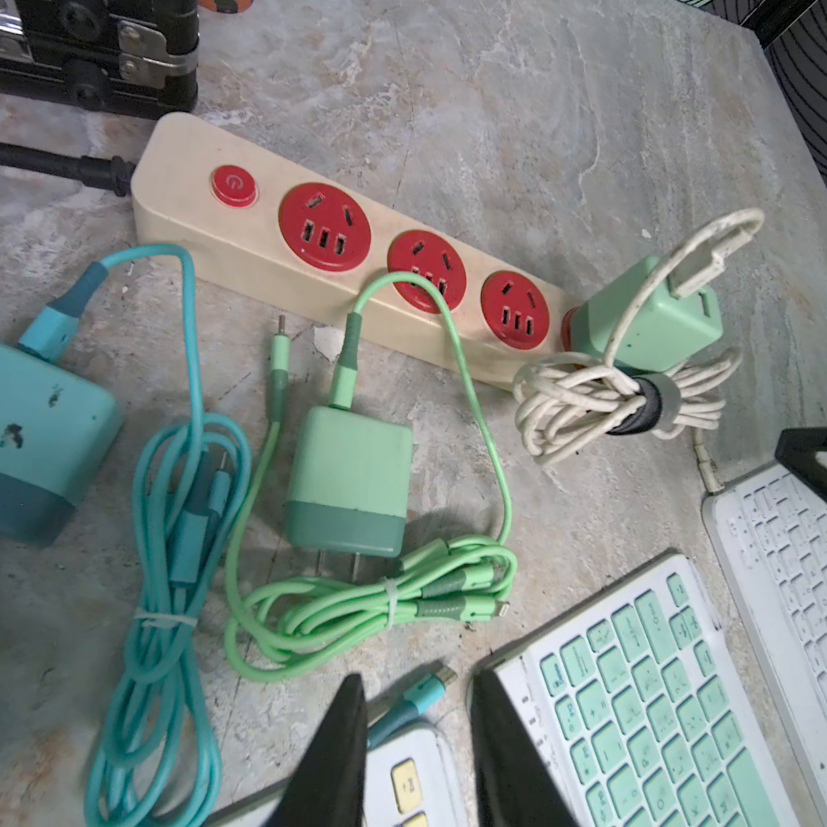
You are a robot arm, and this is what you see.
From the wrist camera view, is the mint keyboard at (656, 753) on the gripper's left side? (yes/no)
No
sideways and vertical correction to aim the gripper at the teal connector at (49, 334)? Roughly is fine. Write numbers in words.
Left eleven centimetres, up five centimetres
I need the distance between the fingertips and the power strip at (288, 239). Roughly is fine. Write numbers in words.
Fifteen centimetres
